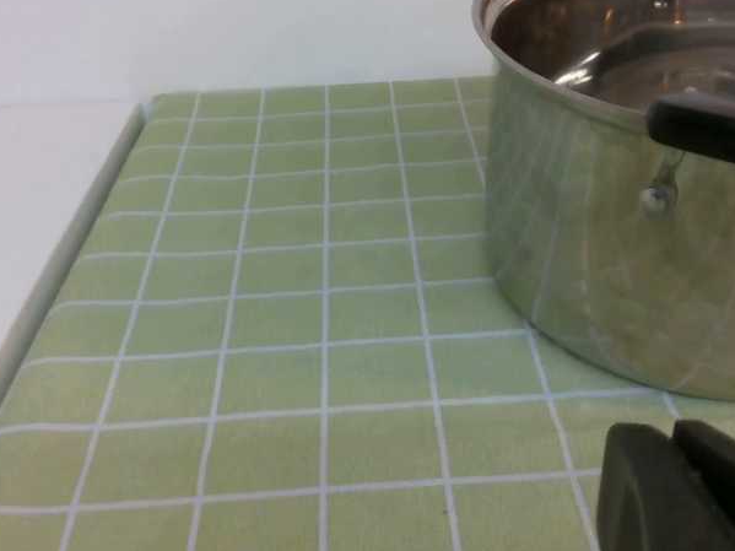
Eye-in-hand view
Q: How much is the distance from point (166, 36) to point (296, 372) (m)?
A: The actual distance between point (166, 36) and point (296, 372) is close to 0.341 meters.
Q: How much is the distance from point (633, 408) to point (138, 363) (m)?
A: The actual distance between point (633, 408) and point (138, 363) is close to 0.224 meters.
Q: How much is the distance from point (546, 304) to point (514, 356) (m)?
A: The actual distance between point (546, 304) and point (514, 356) is close to 0.029 meters.
Q: Is point (166, 36) nearer to the camera than point (546, 304), or the other way round?
A: Looking at point (546, 304) and point (166, 36), the camera sits closer to point (546, 304).
